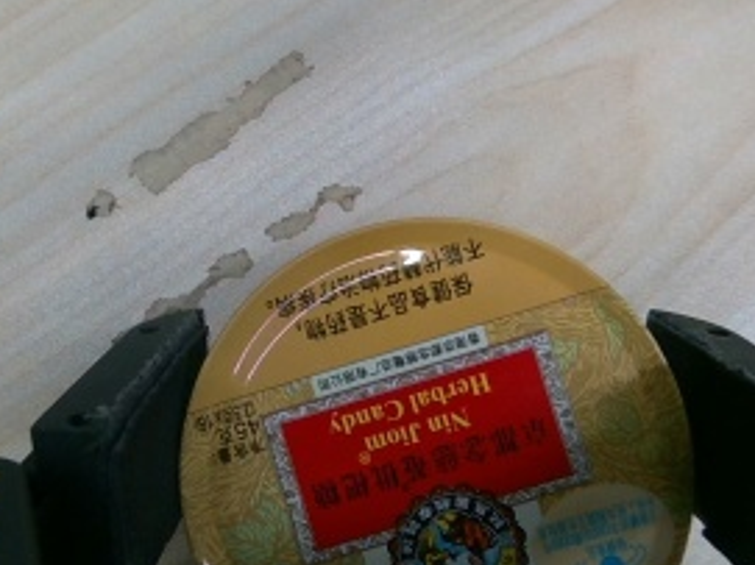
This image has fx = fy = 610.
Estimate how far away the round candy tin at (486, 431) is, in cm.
7.5
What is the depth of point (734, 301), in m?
0.11
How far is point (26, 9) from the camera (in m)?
0.12
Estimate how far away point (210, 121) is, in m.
0.11
